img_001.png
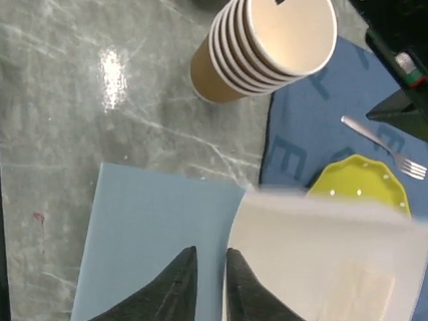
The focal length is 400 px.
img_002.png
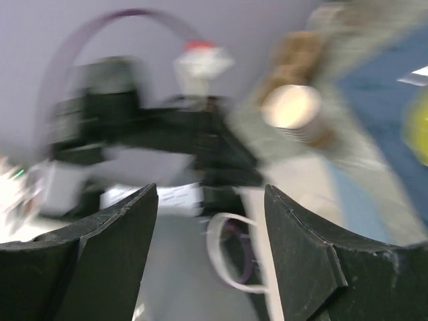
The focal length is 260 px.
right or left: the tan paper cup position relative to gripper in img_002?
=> Right
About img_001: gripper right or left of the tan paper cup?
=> Left
